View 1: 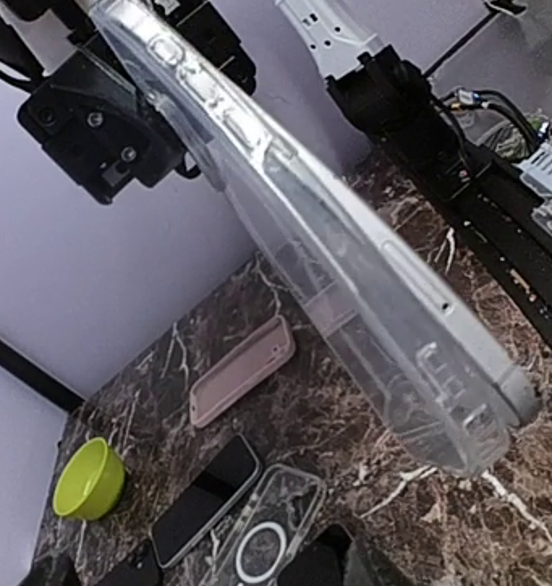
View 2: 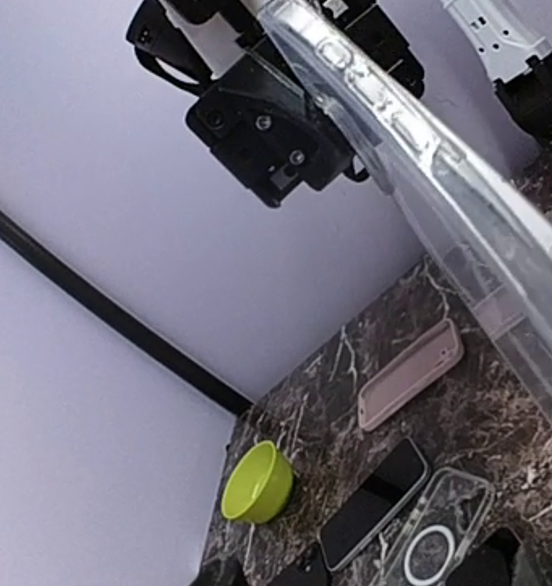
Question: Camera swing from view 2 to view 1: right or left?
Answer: right

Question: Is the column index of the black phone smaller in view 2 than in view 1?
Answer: no

